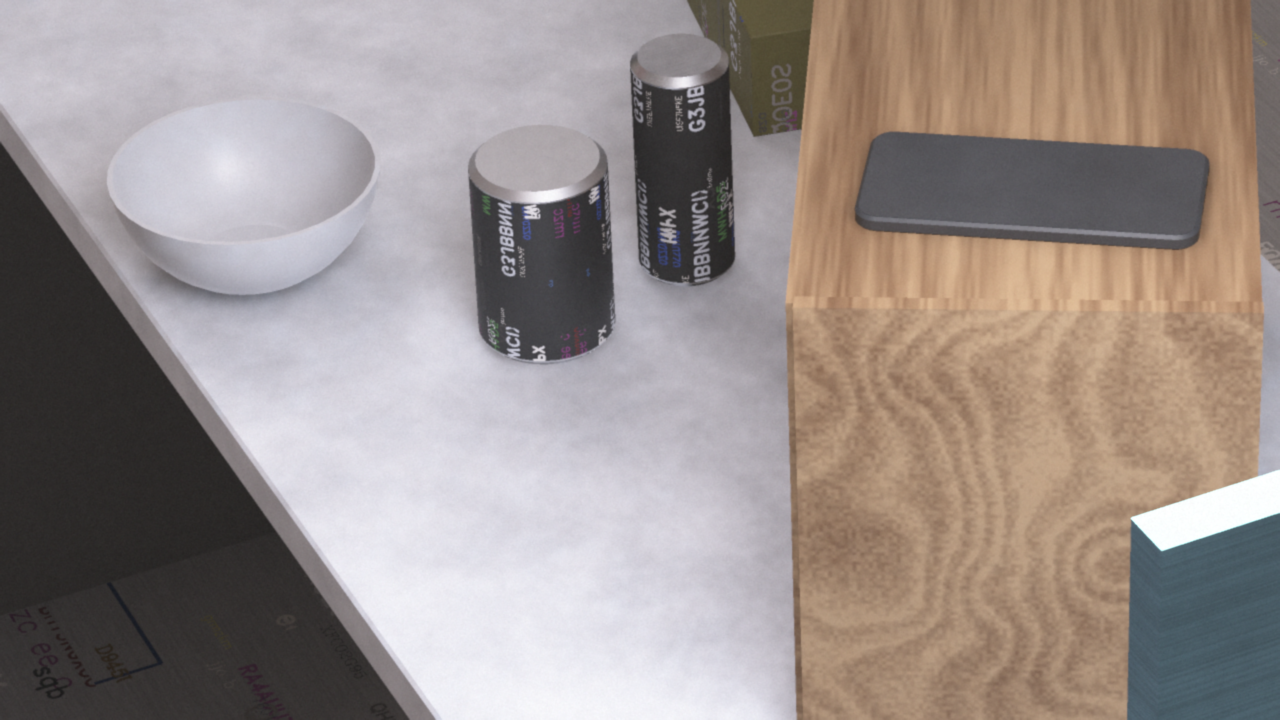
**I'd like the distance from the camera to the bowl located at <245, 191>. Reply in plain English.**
It's 2.92 metres away.

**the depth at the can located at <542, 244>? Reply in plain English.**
Maybe 2.74 metres.

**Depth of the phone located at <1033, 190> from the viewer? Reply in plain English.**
The phone located at <1033, 190> sits about 2.42 metres away.

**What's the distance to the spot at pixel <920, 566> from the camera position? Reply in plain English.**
Roughly 2.44 metres from the viewpoint.

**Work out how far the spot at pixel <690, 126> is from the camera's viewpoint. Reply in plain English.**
The spot at pixel <690, 126> sits about 2.78 metres away.

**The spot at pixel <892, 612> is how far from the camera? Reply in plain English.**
2.46 metres from the camera.

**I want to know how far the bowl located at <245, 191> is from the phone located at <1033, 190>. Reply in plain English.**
Around 0.64 metres.

